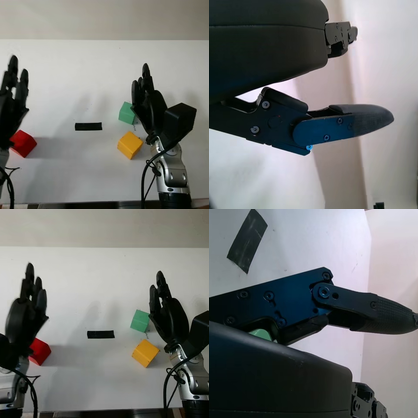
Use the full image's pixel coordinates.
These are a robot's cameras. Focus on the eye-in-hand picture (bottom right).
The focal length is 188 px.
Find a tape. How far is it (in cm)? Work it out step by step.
Pixel: (247, 240)
Opposite edges: (236, 235), (258, 244)
Size in the image = √((258 − 236)² + (244 − 235)²) = 24 px
Real size ≈ 2.9 cm
Distance = focal length × real size ÷ size in the image = 188 × 2.9 ÷ 24 = 22.7 cm
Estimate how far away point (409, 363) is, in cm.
61.6
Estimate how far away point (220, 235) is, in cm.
19.2
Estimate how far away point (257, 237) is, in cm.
24.0
